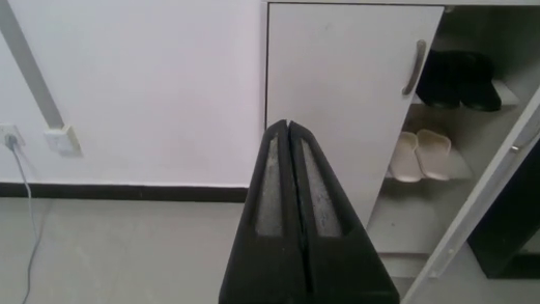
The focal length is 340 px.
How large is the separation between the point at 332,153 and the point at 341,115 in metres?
0.08

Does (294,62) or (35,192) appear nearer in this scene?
(294,62)

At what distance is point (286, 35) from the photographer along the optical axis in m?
0.45

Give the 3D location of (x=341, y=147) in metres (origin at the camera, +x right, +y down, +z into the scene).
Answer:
(0.126, -0.008, 0.606)

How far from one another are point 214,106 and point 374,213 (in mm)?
520

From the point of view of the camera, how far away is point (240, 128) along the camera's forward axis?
3.019 feet

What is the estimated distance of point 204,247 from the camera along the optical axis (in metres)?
1.00

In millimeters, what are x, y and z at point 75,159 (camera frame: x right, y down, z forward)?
(-584, 21, 992)

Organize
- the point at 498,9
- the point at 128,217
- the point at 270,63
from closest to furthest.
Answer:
the point at 270,63
the point at 498,9
the point at 128,217

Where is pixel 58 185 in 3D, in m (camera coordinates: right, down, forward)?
(-0.677, 0.106, 1.058)

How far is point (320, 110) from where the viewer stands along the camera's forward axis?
545 mm

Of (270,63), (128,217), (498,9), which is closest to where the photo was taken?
(270,63)

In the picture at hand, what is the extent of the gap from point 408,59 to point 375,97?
72 mm

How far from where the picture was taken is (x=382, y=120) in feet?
1.87

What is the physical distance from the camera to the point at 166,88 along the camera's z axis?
2.728 feet

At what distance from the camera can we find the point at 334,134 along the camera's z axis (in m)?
0.58

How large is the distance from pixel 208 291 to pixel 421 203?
2.084 ft

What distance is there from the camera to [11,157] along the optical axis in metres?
0.99

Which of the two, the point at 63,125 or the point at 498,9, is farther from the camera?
the point at 63,125

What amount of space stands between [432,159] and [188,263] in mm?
699

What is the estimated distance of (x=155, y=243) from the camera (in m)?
1.00

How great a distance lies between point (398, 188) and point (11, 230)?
1.18 meters
